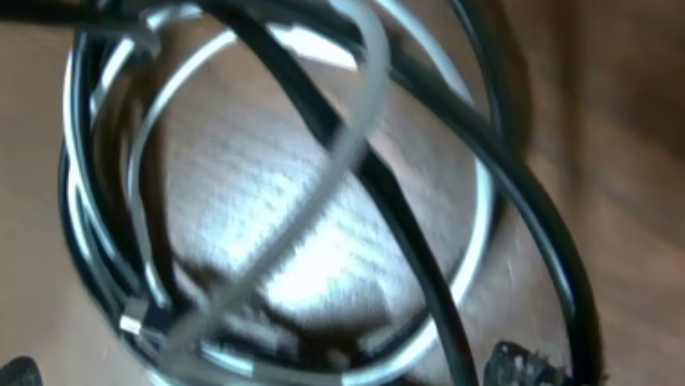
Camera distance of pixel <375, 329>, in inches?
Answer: I'd estimate 6.5 inches.
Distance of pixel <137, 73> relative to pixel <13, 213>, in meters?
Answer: Somewhere around 0.080 meters.
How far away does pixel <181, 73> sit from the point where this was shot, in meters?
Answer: 0.164 meters from the camera.
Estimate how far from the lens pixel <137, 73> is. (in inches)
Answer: Looks like 6.6 inches.
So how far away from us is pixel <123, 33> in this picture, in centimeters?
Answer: Depth: 15.7 centimeters.
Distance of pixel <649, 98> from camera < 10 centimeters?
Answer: no
